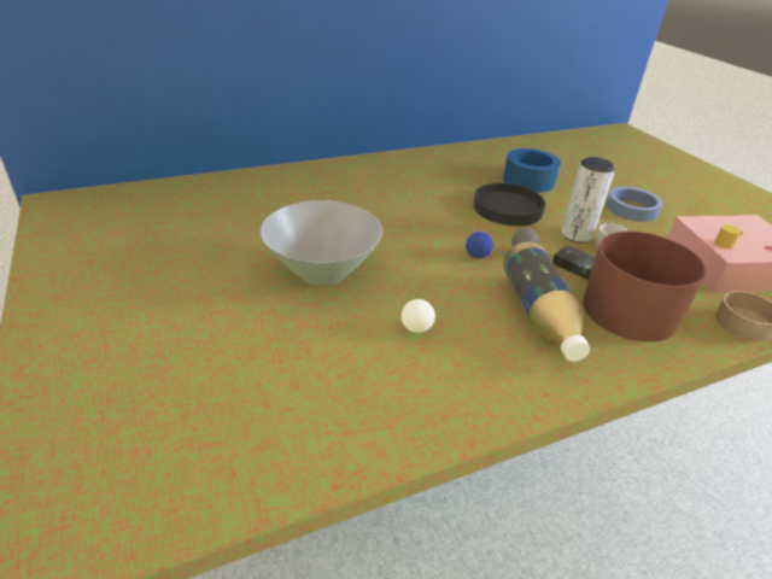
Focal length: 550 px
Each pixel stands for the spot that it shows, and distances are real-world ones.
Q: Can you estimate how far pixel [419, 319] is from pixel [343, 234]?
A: 0.216 m
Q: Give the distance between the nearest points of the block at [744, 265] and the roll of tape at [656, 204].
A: 0.078 m
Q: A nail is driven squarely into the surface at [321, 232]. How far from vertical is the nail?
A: 54°
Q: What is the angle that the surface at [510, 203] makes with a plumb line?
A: 90°
